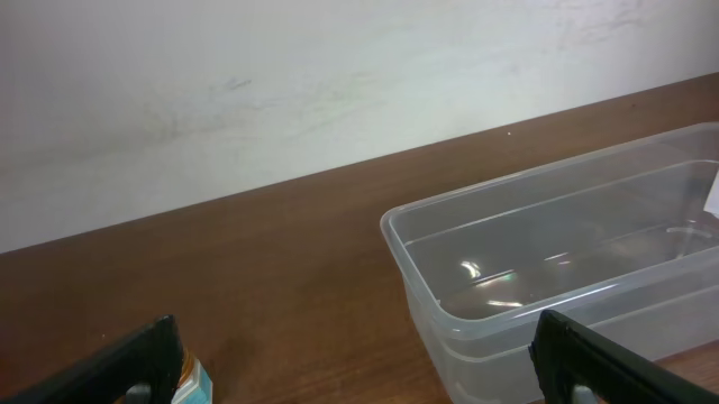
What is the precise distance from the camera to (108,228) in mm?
589

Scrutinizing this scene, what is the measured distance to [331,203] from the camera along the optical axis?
20.63 inches

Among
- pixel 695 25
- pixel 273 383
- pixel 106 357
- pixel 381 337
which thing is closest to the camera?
pixel 106 357

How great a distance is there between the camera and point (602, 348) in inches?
2.81

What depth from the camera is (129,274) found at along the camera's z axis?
0.458 metres

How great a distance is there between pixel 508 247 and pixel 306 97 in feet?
1.247

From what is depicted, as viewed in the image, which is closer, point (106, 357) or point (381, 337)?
point (106, 357)

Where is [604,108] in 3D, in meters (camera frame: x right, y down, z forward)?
(0.440, -0.171, 0.652)

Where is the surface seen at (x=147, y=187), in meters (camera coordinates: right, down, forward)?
(-0.340, -0.024, 0.578)

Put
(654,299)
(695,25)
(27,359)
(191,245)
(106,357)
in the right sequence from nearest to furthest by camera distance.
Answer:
(106,357) < (654,299) < (27,359) < (191,245) < (695,25)

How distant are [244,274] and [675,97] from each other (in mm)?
775

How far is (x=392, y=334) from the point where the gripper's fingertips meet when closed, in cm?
22.6

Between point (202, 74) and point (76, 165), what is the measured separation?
0.779ft

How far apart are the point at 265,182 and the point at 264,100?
13.6 centimetres

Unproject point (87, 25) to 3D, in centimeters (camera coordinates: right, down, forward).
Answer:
(-35.5, -23.0, 46.8)

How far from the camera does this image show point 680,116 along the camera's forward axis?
0.568 meters

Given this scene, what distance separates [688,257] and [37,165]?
740 millimetres

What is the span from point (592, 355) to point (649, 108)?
2.393 ft

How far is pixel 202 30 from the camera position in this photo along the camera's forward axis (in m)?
0.497

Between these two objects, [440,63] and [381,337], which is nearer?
[381,337]

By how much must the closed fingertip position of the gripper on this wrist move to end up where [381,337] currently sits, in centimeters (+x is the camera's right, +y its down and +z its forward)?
(1.8, 7.9, 21.0)

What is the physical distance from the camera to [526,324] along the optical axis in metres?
0.188

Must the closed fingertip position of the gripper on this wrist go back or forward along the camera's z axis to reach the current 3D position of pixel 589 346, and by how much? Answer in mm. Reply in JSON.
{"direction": "back", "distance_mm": 22}

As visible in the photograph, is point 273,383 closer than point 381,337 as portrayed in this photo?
Yes

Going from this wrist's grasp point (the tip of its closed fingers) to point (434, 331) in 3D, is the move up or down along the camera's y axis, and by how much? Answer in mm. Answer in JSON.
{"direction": "down", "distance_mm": 38}

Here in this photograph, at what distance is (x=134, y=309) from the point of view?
39.6 cm

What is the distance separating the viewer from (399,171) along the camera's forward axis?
0.578 metres
